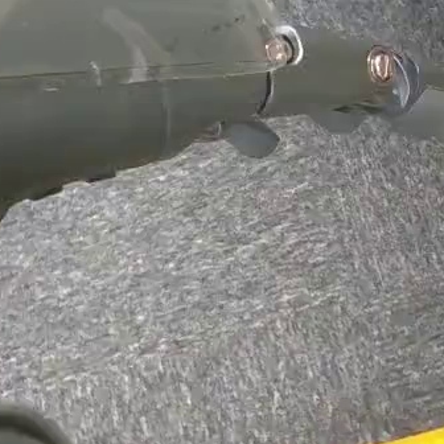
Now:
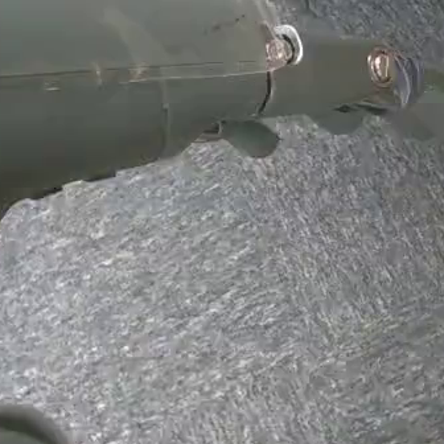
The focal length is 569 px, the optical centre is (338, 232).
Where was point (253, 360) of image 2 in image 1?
[296, 296]
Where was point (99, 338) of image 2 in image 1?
[146, 252]
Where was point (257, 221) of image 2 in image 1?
[318, 157]
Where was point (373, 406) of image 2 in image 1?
[412, 359]
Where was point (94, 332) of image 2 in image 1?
[141, 245]
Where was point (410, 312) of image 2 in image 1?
out of view
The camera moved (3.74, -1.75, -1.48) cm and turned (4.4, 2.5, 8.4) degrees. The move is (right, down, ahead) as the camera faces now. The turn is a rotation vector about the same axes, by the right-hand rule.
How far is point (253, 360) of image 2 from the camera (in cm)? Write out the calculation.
Match in image 1: (296, 296)
Lens distortion: small
Without the rotation = (296, 296) rotated by (-4.4, -2.5, -8.4) degrees = (284, 348)
Shift in x = 284 − 253 = 31 px
Pixels from centre = 284 − 338 = -54 px
Depth = (focal length × move right − pixels from centre × move ahead) ÷ shift = (569 × 3.74 − (-54) × (-1.48)) ÷ 31 = (2128.06 − 79.92) ÷ 31 = 2048.14 ÷ 31 = 66.1 cm
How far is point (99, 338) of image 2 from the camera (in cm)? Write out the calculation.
Match in image 1: (146, 252)
Lens distortion: small
Without the rotation = (146, 252) rotated by (-4.4, -2.5, -8.4) degrees = (125, 327)
Shift in x = 125 − 99 = 26 px
Pixels from centre = 125 − 338 = -213 px
Depth = (focal length × move right − pixels from centre × move ahead) ÷ shift = (569 × 3.74 − (-213) × (-1.48)) ÷ 26 = (2128.06 − 315.24) ÷ 26 = 1812.82 ÷ 26 = 69.7 cm
